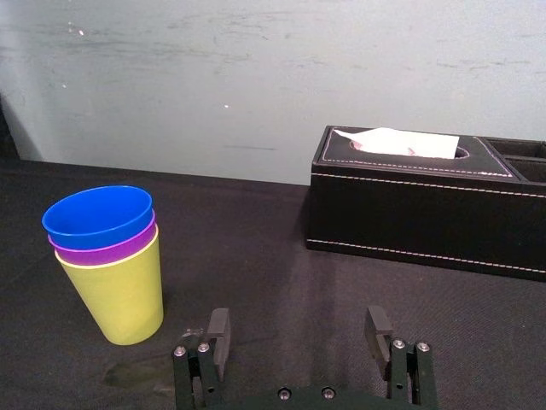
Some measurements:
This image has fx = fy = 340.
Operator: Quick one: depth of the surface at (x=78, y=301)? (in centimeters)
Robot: Approximately 28.3cm
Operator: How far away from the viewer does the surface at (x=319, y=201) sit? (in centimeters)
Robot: Approximately 31.7cm
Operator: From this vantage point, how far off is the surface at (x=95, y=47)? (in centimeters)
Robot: Approximately 72.1cm
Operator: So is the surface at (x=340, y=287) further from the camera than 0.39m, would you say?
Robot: No
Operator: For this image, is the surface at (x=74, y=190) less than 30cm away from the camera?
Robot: No
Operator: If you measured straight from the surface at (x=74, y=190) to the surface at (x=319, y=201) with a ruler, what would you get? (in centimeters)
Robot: Approximately 35.4cm
